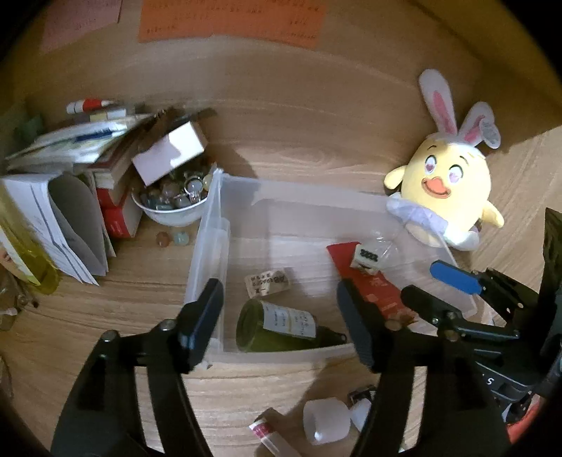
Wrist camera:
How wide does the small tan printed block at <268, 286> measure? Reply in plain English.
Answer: A gripper closing on the small tan printed block at <268, 286> needs an opening of about 2.3 centimetres.
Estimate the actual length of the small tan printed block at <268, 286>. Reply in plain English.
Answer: From one end to the other, the small tan printed block at <268, 286> is roughly 4.1 centimetres.
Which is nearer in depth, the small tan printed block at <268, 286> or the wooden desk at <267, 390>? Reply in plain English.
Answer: Of the small tan printed block at <268, 286> and the wooden desk at <267, 390>, nearest the camera position is the wooden desk.
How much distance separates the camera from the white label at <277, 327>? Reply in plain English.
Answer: The depth of the white label at <277, 327> is 13.9 centimetres.
